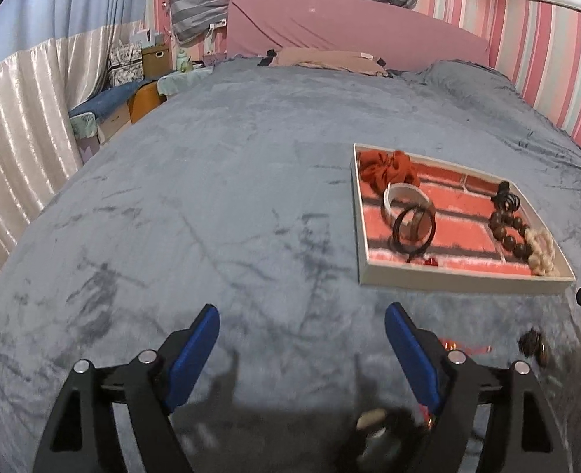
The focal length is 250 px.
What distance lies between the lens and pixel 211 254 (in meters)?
0.241

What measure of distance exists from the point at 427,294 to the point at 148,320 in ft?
0.829

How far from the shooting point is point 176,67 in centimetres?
152.4

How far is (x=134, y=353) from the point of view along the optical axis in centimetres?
16.2

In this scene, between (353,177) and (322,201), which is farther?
(353,177)

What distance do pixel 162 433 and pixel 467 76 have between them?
1785 mm

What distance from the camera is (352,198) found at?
1.039 ft

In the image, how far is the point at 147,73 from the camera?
1356 mm

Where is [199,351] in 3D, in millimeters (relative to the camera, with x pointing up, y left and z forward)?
(-44, 35, 87)

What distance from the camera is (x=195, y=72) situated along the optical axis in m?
1.337

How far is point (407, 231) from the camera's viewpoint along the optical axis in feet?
0.836

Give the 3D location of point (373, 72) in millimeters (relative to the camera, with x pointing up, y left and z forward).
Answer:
(970, -481, 1210)

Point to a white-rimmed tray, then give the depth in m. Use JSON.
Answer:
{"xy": [461, 283], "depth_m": 0.198}

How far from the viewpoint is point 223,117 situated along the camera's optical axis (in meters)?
0.529

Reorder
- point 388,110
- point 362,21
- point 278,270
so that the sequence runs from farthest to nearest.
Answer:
point 362,21, point 388,110, point 278,270

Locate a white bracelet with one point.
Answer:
(405,196)

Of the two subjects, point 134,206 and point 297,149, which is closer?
point 134,206

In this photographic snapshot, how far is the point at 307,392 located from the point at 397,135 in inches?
20.78

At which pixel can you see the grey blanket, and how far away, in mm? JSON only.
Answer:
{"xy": [218, 213], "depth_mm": 286}

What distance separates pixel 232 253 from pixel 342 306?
0.116m
